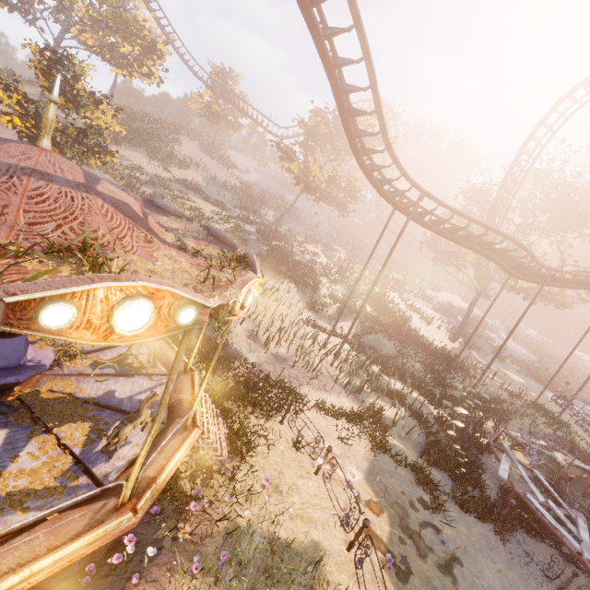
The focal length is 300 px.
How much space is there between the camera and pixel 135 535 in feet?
18.8

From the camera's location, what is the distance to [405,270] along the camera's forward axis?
183 ft

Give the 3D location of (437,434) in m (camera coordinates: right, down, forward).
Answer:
(6.83, 6.70, 14.15)

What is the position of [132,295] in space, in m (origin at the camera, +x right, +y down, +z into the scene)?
(-1.46, 0.00, 2.65)

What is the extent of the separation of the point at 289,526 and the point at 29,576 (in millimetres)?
4985

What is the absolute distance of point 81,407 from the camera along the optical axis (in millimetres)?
5777

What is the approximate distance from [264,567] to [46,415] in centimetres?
511

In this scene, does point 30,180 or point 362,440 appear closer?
point 30,180

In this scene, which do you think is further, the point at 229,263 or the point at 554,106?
the point at 554,106

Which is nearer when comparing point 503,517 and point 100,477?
point 100,477

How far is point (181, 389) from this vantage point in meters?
7.34

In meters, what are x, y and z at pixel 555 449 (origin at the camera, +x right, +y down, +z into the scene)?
(14.73, 8.73, 16.69)

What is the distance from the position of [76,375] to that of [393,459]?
10107 millimetres

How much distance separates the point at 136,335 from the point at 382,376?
53.8 ft

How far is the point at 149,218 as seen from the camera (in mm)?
5742

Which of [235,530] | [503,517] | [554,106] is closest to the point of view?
[235,530]

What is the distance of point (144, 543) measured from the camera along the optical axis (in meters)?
5.64

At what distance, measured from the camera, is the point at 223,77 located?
151 ft

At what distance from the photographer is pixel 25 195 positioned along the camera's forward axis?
11.7 ft

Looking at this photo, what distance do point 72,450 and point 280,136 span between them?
4637cm

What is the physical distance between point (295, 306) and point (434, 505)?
15.2 m

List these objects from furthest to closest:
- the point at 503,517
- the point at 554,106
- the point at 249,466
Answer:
the point at 554,106 > the point at 503,517 > the point at 249,466

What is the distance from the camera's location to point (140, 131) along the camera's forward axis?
39938 mm
